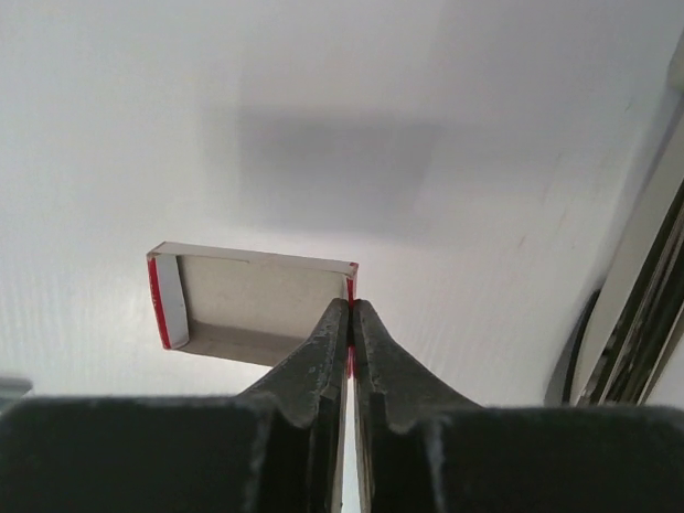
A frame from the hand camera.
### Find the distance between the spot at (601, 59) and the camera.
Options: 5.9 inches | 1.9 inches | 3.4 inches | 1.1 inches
5.9 inches

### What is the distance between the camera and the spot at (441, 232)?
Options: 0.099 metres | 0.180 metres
0.180 metres

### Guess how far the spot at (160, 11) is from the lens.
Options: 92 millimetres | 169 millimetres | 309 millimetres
169 millimetres

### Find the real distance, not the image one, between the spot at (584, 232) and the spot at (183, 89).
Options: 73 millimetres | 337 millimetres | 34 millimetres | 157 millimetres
157 millimetres

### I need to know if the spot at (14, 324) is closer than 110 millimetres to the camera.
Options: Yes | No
No

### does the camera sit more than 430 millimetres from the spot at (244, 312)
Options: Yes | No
No

